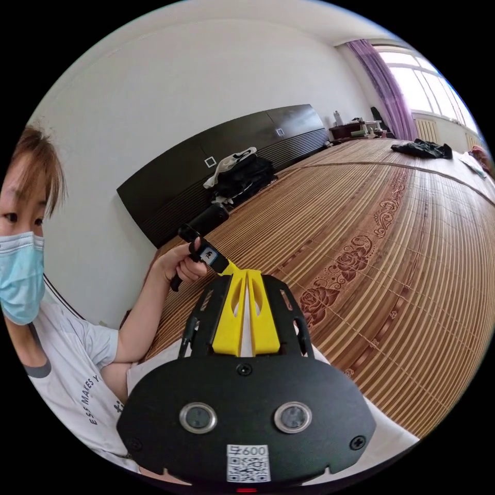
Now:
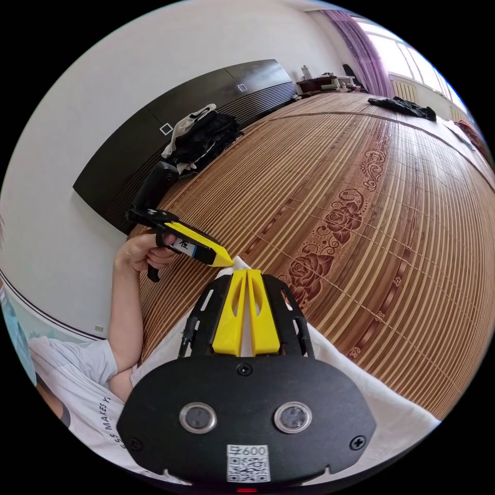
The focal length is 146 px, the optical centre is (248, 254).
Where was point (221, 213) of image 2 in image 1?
[250, 247]
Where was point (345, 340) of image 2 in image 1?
[340, 361]
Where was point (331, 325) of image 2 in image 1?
[330, 347]
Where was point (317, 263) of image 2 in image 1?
[325, 295]
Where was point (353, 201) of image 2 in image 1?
[363, 246]
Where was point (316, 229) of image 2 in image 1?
[328, 267]
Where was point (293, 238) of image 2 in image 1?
[308, 274]
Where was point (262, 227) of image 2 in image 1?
[283, 260]
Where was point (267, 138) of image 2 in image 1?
[298, 185]
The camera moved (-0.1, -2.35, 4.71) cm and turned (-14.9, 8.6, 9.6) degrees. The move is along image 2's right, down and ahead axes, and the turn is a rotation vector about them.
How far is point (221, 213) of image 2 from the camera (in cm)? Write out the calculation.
Match in image 1: (250, 247)
Lens distortion: small
Corrected for the turn = (250, 247) rotated by (14.9, -8.6, -9.6) degrees = (223, 209)
Shift in y = 209 - 213 = -4 px, too small to triangulate
Estimated depth ≈ 37.2 cm
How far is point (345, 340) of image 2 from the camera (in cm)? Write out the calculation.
Match in image 1: (340, 361)
Lens distortion: too large to triangulate
Estimated depth ≈ 12.9 cm
